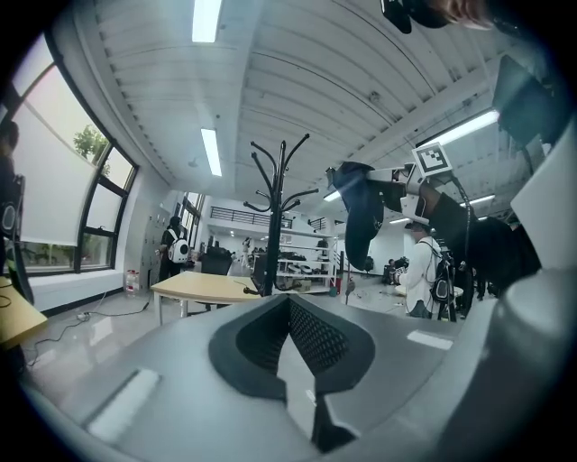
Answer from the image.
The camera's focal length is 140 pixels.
When you look at this picture and think about how far things are from the camera, which would you say is nearer, the point at 249,212 or the point at 268,126?
1. the point at 249,212
2. the point at 268,126

2.

If I'm looking through this camera, how far away is the point at 294,257?
1. 1383 cm
2. 742 cm
3. 398 cm

3.

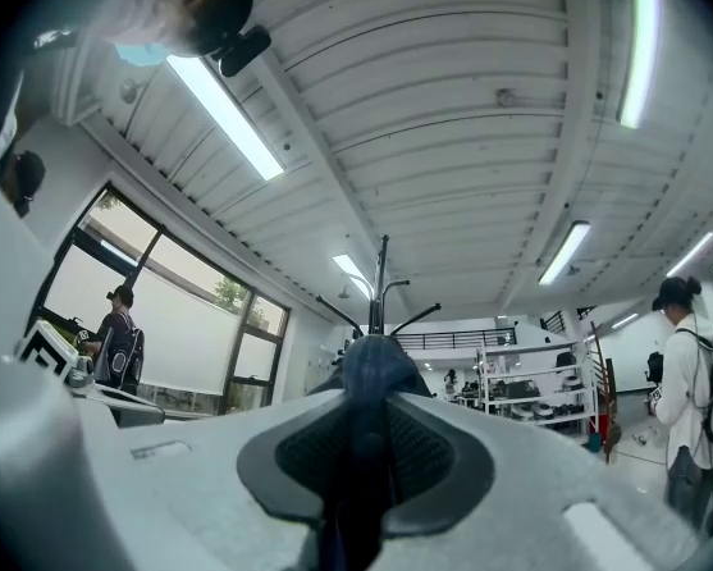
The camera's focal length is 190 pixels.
When you look at this picture and think about how far things are from the camera, which would you say is nearer, the point at 522,405 or the point at 471,161?
1. the point at 522,405
2. the point at 471,161

2.

If I'm looking through this camera, how far away is the point at 504,232?
1. 180 cm
2. 309 cm

1.

